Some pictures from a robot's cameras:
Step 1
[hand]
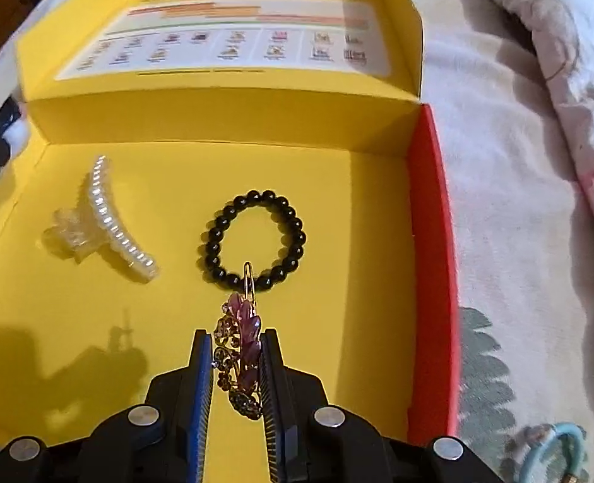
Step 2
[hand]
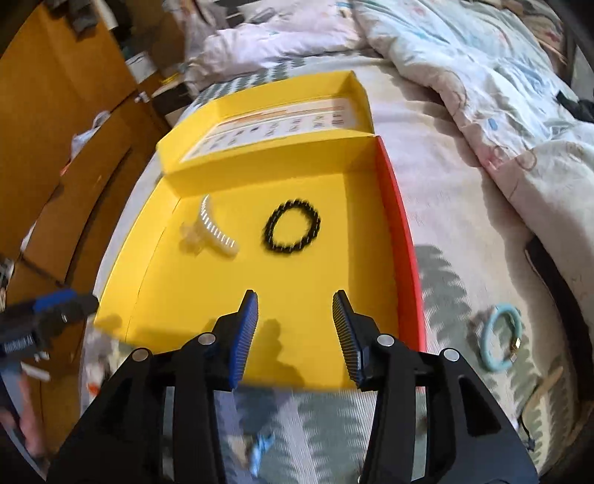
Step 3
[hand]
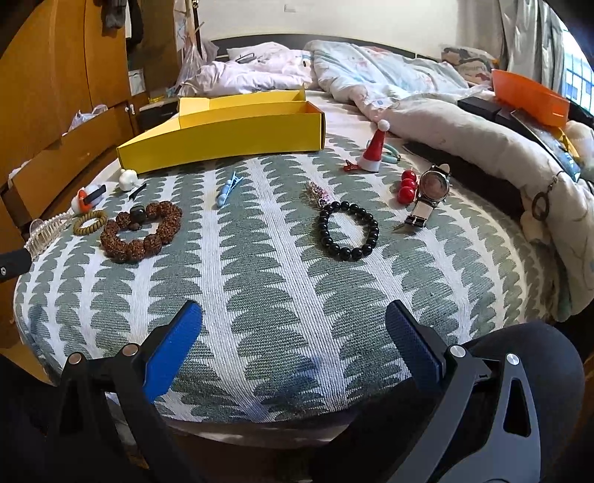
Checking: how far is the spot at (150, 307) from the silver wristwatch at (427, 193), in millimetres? 297 millimetres.
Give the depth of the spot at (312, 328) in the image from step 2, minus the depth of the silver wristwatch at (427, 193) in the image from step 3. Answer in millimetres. -47 millimetres.
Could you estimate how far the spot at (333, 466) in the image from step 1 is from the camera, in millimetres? 70 millimetres.
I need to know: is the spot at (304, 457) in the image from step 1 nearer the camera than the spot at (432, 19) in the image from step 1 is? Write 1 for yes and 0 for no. 1
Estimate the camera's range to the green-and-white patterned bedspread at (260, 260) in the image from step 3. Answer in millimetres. 183 millimetres.
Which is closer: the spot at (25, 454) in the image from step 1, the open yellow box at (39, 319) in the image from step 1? The spot at (25, 454) in the image from step 1.
